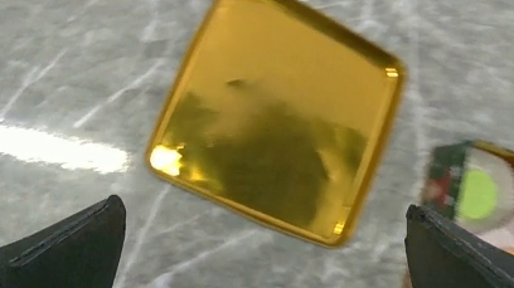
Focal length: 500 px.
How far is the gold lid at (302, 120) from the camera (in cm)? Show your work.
Real size ≈ 17.9 cm
Endpoints: (181, 67), (379, 155)
Apparent size = √((379 − 181)² + (155 − 67)²) = 217 px
Distance = focal length × real size ÷ apparent size = 500 × 17.9 ÷ 217 = 41.2 cm
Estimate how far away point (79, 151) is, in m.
0.35
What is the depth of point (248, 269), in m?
0.38
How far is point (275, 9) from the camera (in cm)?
40.9
